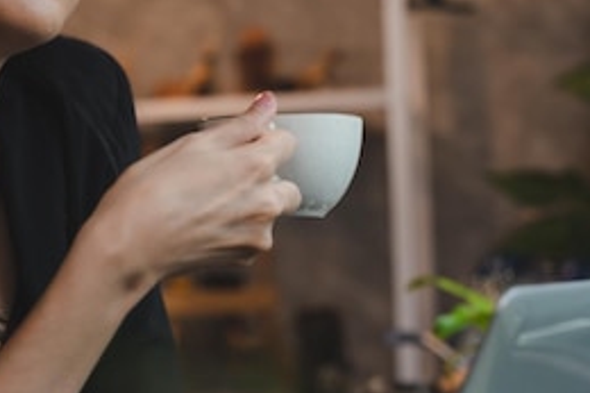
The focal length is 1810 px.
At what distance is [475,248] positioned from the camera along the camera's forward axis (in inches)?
165

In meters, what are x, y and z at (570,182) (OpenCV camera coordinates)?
(0.57, -0.03, 3.73)

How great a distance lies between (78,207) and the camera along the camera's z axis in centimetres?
141

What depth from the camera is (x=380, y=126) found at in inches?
165

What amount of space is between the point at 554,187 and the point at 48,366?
273 centimetres

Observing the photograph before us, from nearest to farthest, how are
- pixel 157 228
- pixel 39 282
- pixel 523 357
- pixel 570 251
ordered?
pixel 523 357 → pixel 157 228 → pixel 39 282 → pixel 570 251

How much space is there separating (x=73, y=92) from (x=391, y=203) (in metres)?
2.64

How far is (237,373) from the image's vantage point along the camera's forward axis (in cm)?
404

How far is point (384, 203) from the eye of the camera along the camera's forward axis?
4178 mm

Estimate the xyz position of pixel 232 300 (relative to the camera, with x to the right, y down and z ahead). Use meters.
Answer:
(-0.14, 0.23, 3.94)

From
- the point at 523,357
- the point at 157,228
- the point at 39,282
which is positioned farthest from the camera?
the point at 39,282

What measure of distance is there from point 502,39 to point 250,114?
3.11 meters

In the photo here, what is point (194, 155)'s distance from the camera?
108 cm

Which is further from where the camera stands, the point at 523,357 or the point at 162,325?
the point at 162,325

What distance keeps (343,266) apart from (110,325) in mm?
3100

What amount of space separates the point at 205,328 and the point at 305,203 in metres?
3.05

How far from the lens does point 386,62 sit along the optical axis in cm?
385

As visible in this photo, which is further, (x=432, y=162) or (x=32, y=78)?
(x=432, y=162)

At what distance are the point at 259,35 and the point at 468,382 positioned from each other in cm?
321

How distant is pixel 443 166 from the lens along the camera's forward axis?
4.19m

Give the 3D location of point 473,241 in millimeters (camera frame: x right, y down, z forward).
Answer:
(410, 104, 4182)

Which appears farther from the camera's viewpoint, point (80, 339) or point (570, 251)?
point (570, 251)

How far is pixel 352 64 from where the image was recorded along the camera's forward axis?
418cm
